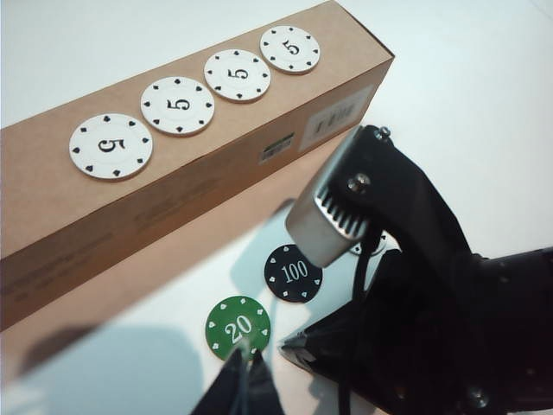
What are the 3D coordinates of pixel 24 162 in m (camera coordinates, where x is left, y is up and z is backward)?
(0.122, 0.021, -0.185)

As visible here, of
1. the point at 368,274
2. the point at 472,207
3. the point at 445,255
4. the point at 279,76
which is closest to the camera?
the point at 445,255

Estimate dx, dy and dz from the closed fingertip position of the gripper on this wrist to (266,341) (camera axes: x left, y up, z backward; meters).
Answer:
(0.001, -0.041, -0.139)

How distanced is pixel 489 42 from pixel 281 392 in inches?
15.08

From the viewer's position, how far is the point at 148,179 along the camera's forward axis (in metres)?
0.193

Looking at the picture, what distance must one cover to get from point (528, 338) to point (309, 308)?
132 mm

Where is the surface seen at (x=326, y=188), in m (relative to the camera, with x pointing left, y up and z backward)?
(-0.015, 0.007, -0.134)

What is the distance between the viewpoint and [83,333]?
0.219 metres

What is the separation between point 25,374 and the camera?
206 mm

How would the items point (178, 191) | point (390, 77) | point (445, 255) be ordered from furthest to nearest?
1. point (390, 77)
2. point (178, 191)
3. point (445, 255)

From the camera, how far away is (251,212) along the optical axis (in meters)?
0.269

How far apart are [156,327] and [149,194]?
3.15 inches

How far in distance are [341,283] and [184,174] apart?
0.409 feet

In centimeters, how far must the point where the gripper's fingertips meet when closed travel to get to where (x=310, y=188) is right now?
7.0

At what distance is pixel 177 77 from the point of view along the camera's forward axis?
22.0cm

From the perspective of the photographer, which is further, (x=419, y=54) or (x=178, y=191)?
(x=419, y=54)

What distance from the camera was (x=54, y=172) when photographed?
0.610 feet

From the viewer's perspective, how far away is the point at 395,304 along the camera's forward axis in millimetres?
170

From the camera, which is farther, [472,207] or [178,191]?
[472,207]

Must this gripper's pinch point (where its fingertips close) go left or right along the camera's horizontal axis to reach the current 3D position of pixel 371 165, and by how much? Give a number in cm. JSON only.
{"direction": "right", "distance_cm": 4.1}

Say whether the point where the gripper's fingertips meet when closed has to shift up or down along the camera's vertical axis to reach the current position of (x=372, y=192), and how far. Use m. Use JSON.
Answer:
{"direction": "up", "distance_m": 0.043}

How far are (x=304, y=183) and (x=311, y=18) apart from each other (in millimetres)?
112

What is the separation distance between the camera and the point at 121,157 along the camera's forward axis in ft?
0.633

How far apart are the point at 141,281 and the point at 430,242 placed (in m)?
0.172

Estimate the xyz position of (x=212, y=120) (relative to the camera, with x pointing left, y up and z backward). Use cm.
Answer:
(3.9, 4.8, -21.5)

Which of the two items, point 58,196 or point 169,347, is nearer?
point 58,196

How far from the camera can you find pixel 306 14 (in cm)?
26.6
